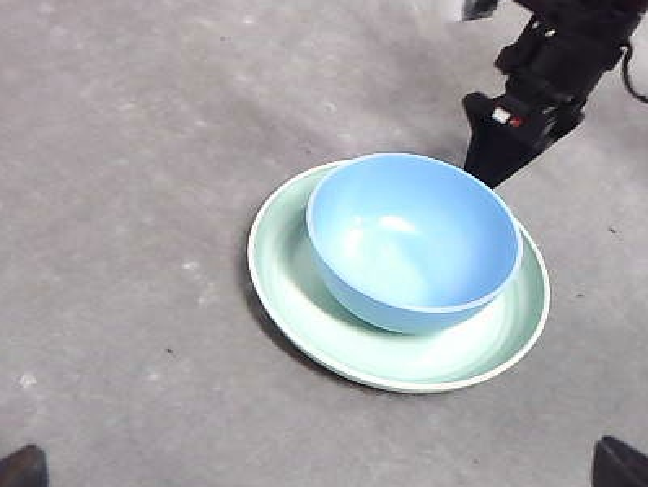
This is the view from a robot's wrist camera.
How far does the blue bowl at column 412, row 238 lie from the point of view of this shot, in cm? Approx. 52.6cm
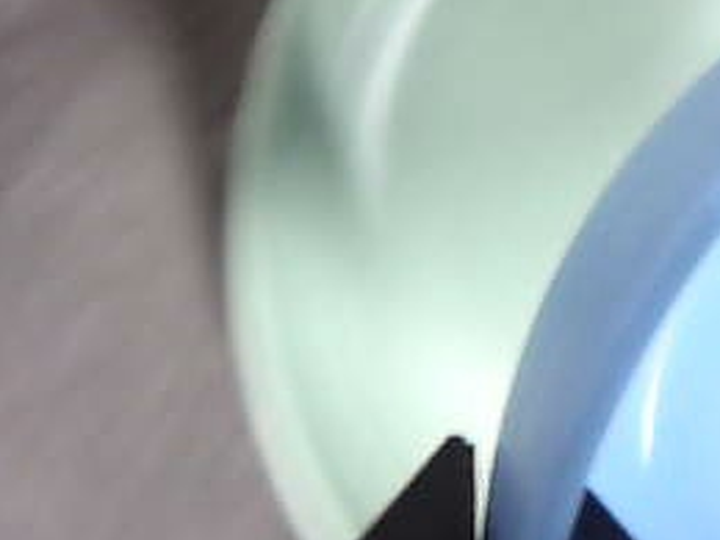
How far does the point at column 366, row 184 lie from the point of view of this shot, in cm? Approx. 22.0cm
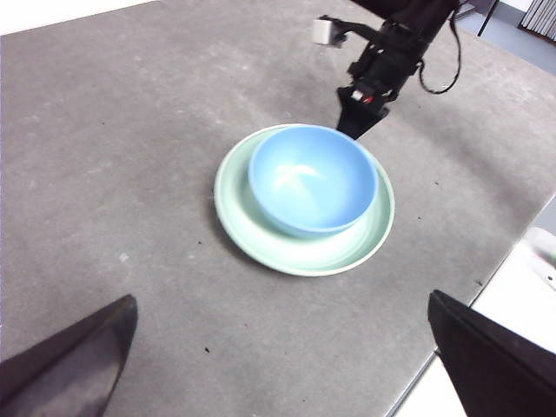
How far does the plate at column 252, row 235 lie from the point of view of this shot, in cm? Approx. 44.0cm
